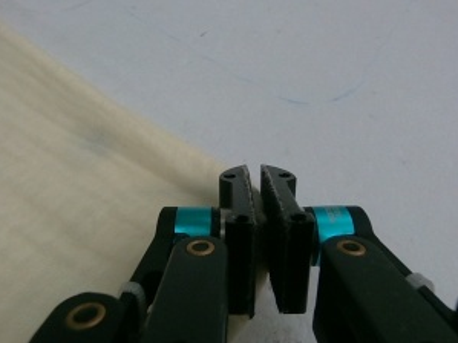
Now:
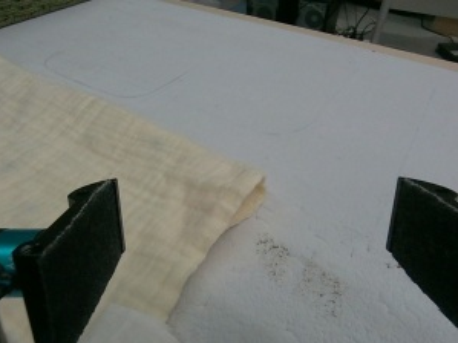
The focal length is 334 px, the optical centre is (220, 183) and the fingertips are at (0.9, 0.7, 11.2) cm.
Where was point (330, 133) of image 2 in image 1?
[386, 110]
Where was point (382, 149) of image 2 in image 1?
out of view
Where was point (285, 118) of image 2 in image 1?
[316, 72]
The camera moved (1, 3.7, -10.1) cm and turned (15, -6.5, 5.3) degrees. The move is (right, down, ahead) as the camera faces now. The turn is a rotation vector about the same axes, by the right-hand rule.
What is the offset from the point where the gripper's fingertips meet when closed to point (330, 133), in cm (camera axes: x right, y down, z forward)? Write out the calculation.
In image 1: (386, 110)
Lens distortion: small
Without the rotation = (386, 110) rotated by (-15, 6.5, -5.3) degrees = (427, 180)
Disparity in x = 427 - 330 = 97 px
Pixels from centre = 427 - 220 = 207 px
Depth = (focal length × move right - pixels from centre × move ahead) / disparity = (334 × 1 - 207 × (-10.1)) / 97 = (334 - (-2090.7)) / 97 = 2424.7 / 97 = 25.0 cm
Right of the camera = (x - centre x) × depth / focal length = (330 - 220) × 25.0 / 334 = 8.2 cm
Down from the camera = (y - centre y) × depth / focal length = (133 - 183) × 25.0 / 334 = -3.7 cm
From the fingertips = (right, down, depth) - fingertips = (8.2, -3.7, 25.0) - (0.9, 0.7, 11.2) = (7.3, -4.4, 13.8) cm
Between the fingers? no
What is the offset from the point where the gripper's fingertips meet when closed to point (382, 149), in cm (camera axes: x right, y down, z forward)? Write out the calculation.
In image 1: out of view, so can't triangulate
Depth by eye ≈ 23.7 cm
Right of the camera = (x - centre x) × depth / focal length = (382 - 220) × 23.7 / 334 = 11.5 cm
Down from the camera = (y - centre y) × depth / focal length = (149 - 183) × 23.7 / 334 = -2.4 cm
From the fingertips = (right, down, depth) - fingertips = (11.5, -2.4, 23.7) - (0.9, 0.7, 11.2) = (10.6, -3.1, 12.5) cm
Between the fingers? no
